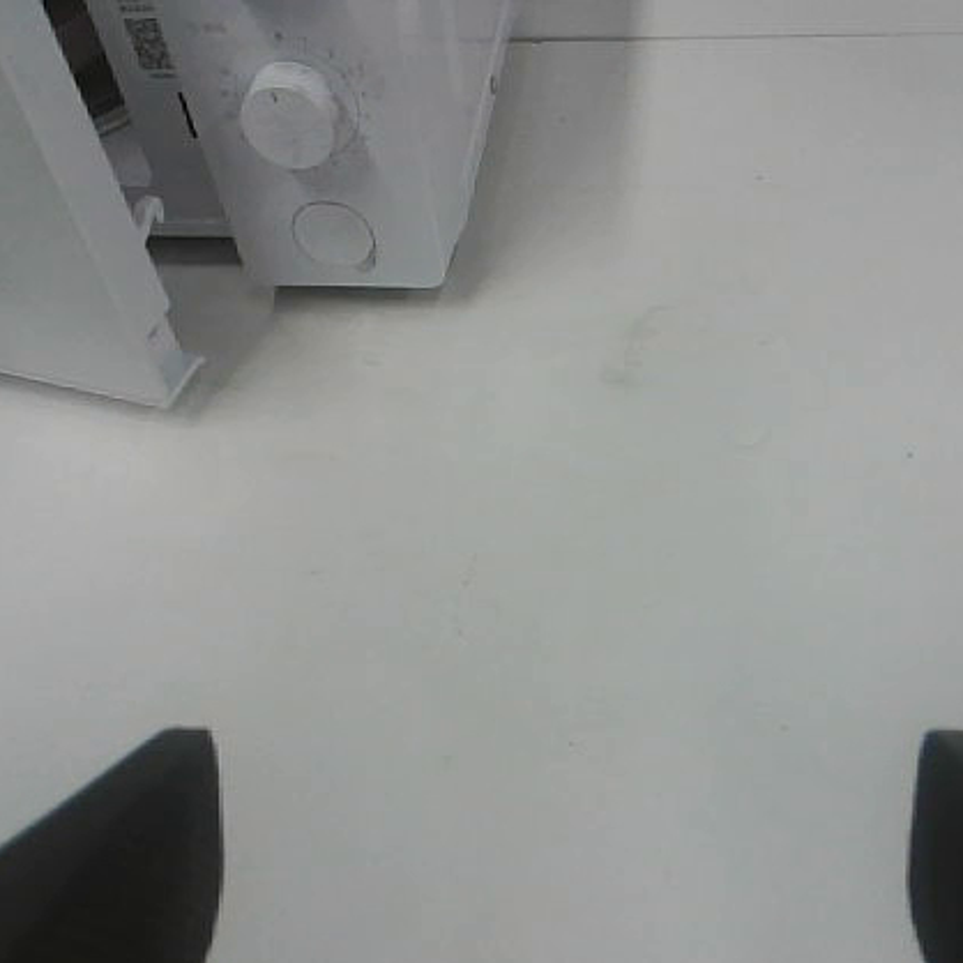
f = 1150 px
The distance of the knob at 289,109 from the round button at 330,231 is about 7.1cm.
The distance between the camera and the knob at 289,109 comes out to 44.1cm.
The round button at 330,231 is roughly 3.5cm across.
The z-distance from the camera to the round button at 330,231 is 50.6cm.
